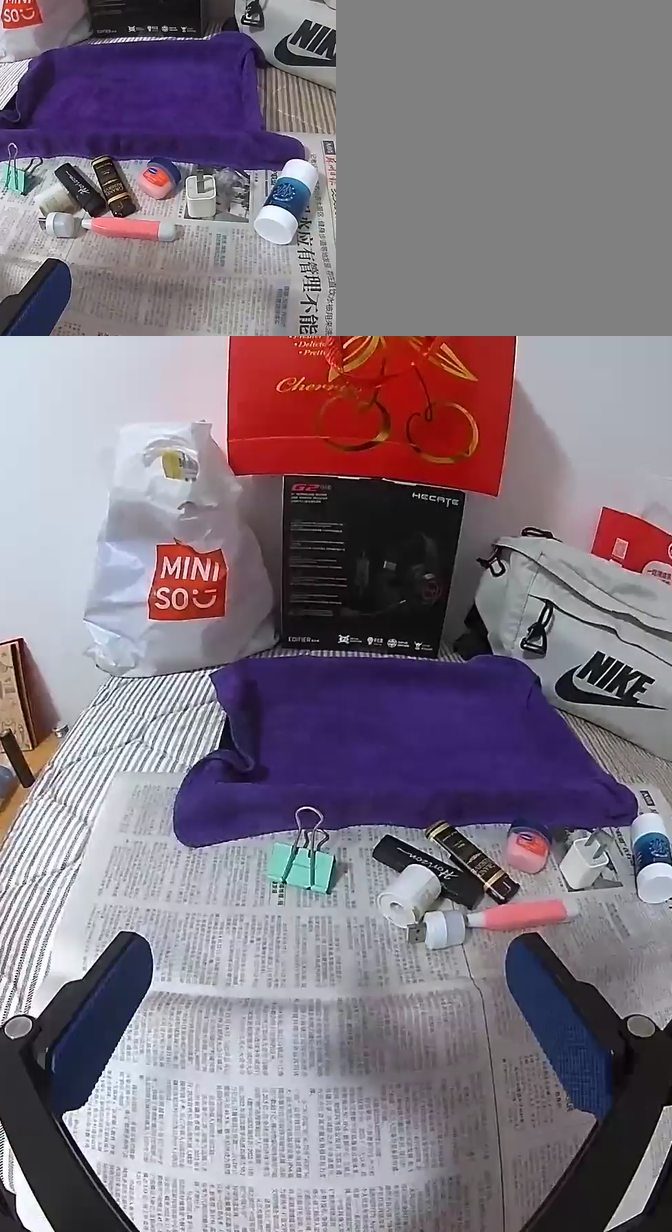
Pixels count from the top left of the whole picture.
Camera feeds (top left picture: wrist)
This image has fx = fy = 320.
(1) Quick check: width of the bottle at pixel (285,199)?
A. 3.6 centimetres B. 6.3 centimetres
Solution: A
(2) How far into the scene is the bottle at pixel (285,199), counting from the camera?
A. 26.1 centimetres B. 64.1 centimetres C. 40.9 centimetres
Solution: A
